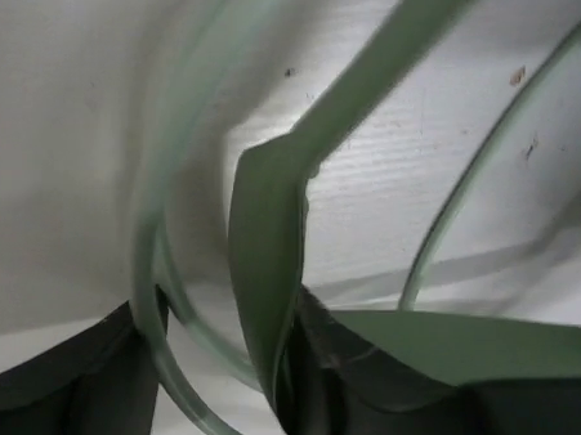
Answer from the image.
How far off is the spot at (x=465, y=276) from the spot at (x=456, y=101), in cm? No need to be exact.
7 cm.
Now find how far the spot at (x=182, y=323) is from the spot at (x=94, y=39). Measure in cm. No need to be exact.
8 cm.
Work out which of the spot at (x=456, y=101) and the spot at (x=94, y=39) is closer to the camera.
The spot at (x=94, y=39).
Can you tell if the spot at (x=465, y=276) is closer to the camera than the spot at (x=200, y=34)? Write 1 for yes and 0 for no.
0
If you measured straight from the spot at (x=272, y=173) to the spot at (x=200, y=34) with a ruler, what would you get, in cm? No need to be exact.
4 cm.
Tell me how far into the scene the spot at (x=182, y=323) sits, measured from the camera. Measure in cm. No need to be exact.
15 cm.
